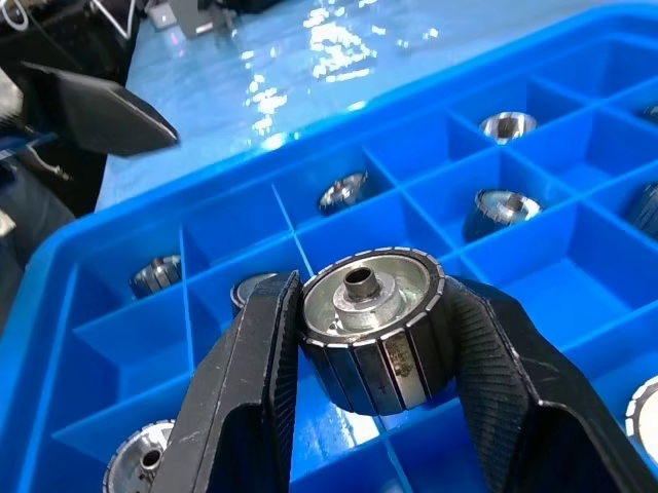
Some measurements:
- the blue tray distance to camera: 18.1 cm
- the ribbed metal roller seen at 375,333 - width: 2.9 cm
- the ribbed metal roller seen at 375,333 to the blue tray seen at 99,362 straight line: 15.6 cm
